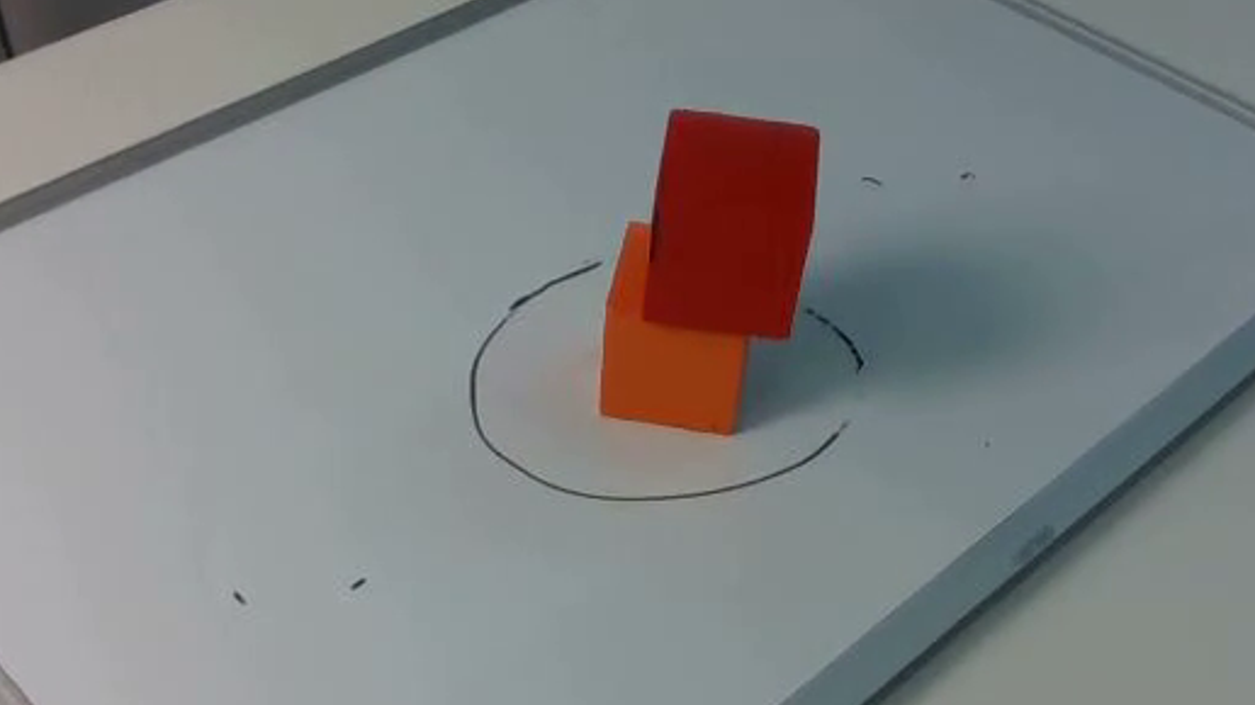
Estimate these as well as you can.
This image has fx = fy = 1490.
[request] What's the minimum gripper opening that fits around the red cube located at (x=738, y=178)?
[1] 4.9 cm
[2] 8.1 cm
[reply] 1
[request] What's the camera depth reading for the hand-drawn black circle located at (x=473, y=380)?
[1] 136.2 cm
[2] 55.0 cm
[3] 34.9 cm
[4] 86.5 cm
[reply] 2
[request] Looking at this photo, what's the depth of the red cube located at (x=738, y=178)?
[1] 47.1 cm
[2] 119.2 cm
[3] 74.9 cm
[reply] 1
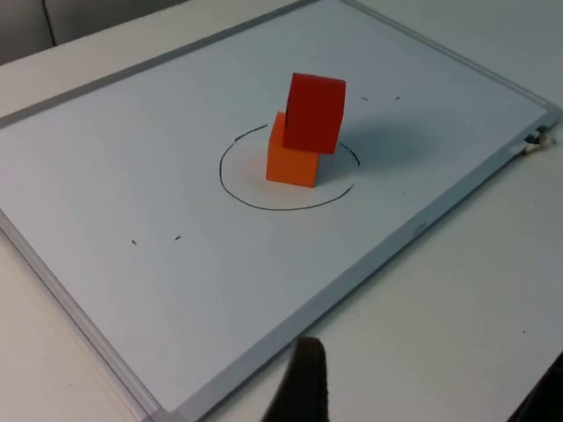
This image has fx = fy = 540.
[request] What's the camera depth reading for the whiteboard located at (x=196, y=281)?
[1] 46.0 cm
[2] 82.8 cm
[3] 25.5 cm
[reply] 1
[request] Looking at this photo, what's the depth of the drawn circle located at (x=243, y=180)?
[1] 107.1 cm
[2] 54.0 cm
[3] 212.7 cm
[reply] 2
